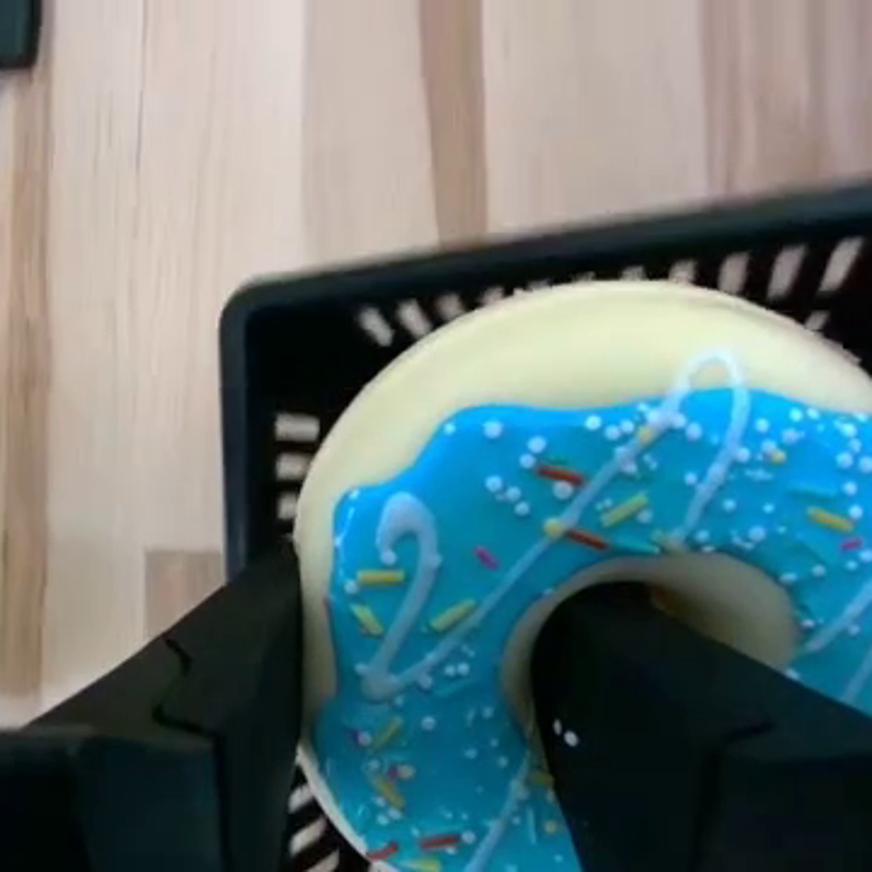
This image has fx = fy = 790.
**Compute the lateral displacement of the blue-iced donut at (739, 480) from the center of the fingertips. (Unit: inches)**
1.1 to the right

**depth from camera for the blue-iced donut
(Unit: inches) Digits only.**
3.1

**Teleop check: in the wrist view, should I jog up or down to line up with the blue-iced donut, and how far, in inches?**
1.0 up

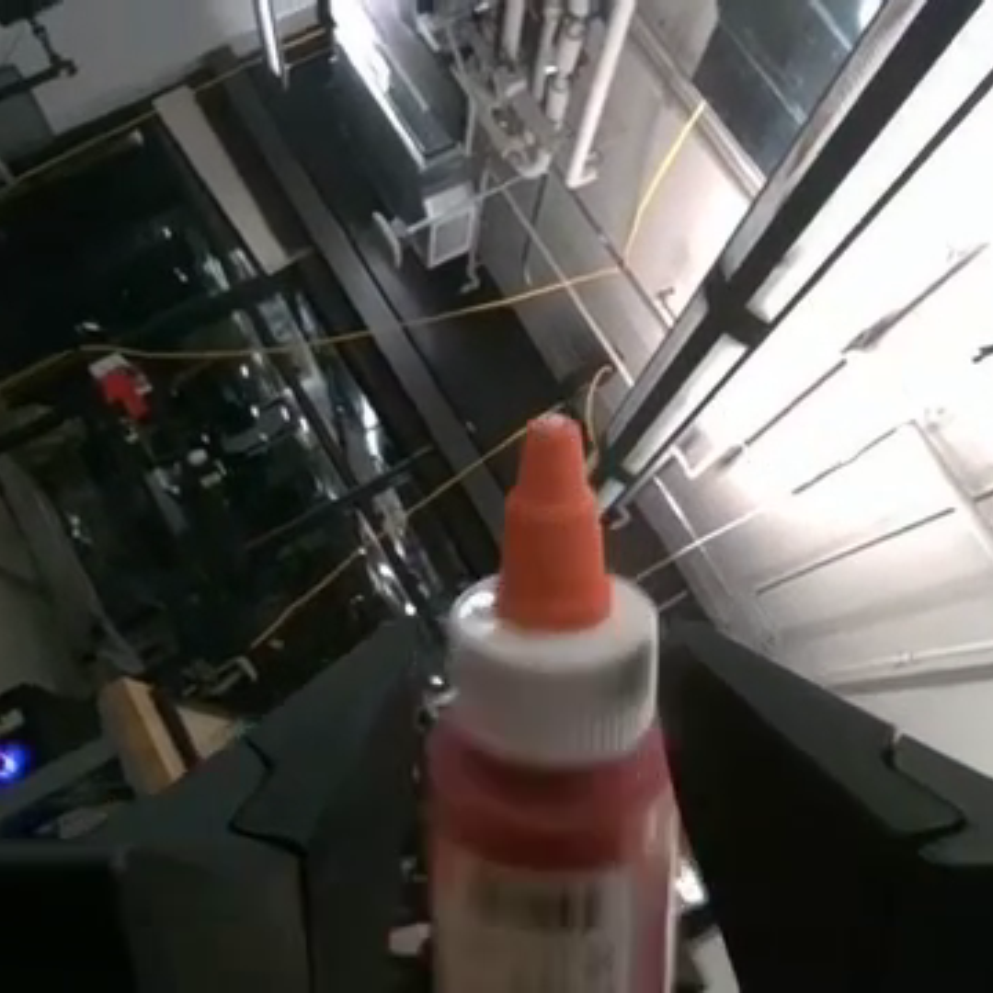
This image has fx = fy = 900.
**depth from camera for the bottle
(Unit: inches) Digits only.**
4.4

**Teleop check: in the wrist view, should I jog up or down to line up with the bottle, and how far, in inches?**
0.6 down

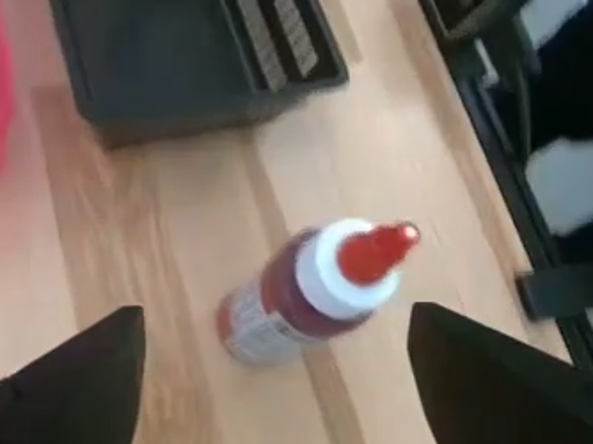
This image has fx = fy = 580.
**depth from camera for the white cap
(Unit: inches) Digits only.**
6.3

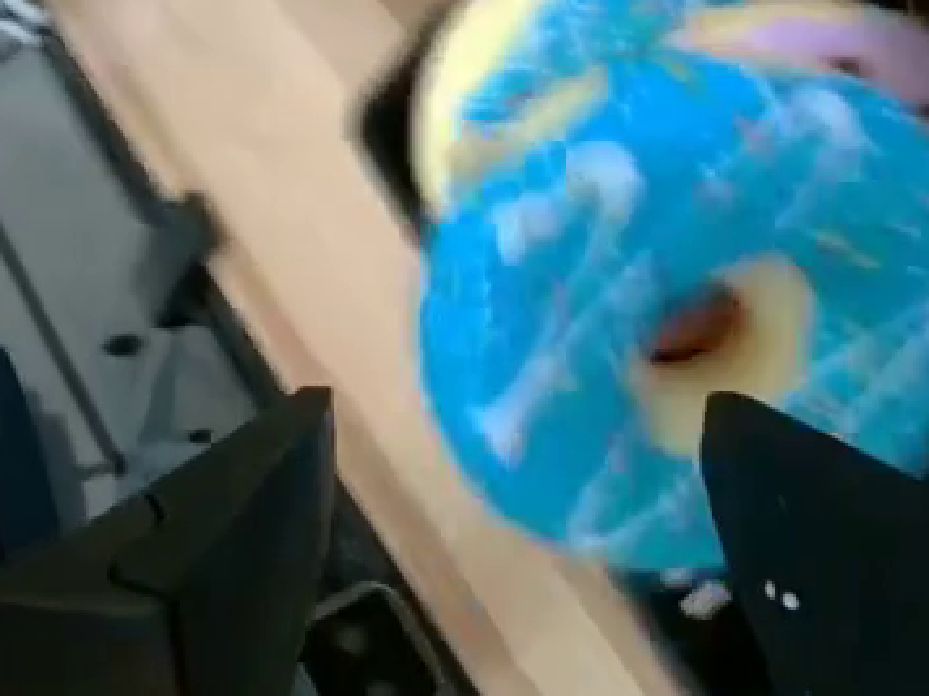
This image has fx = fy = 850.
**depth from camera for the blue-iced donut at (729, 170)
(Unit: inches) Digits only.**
4.2

